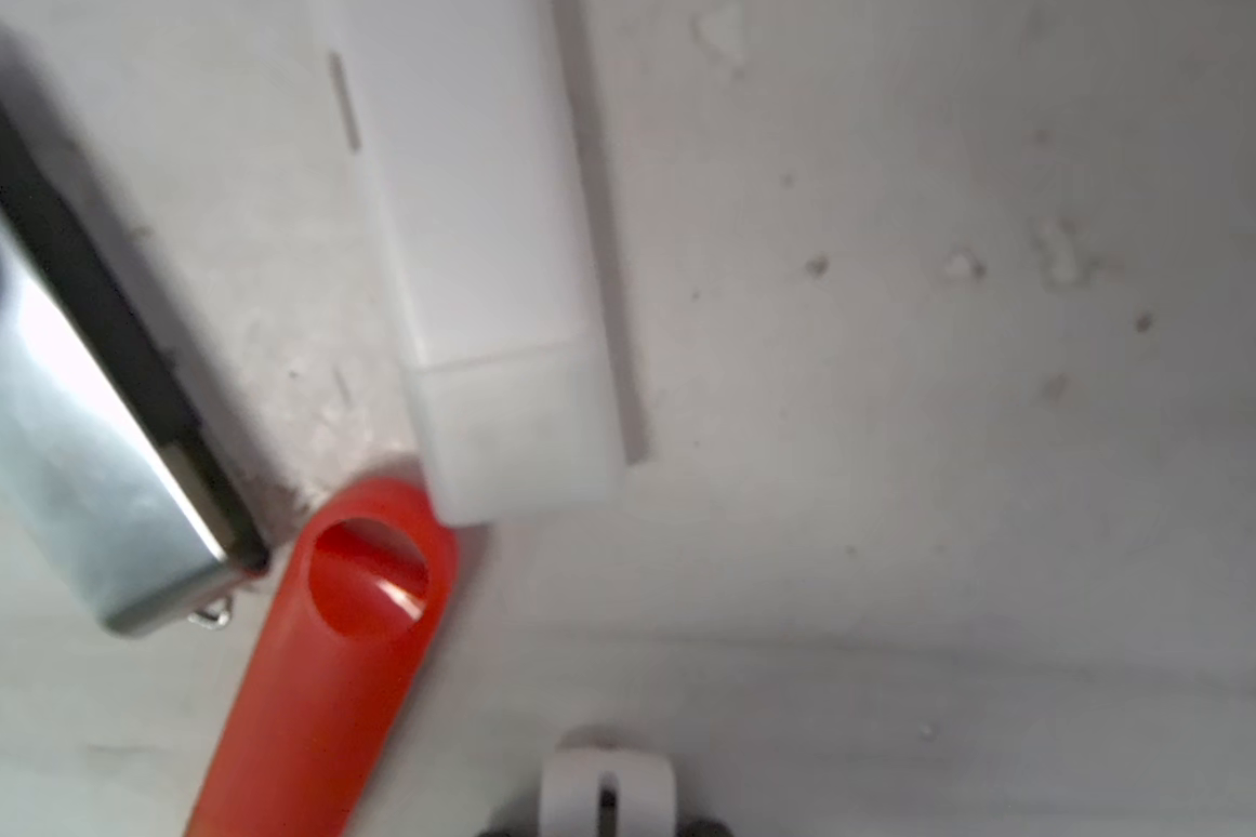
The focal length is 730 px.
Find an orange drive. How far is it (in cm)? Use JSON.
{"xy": [321, 705], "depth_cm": 8.1}
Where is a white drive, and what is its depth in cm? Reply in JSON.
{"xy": [477, 188], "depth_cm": 6.8}
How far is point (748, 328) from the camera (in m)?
0.075
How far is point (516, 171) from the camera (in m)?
0.068
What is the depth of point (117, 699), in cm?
8.9
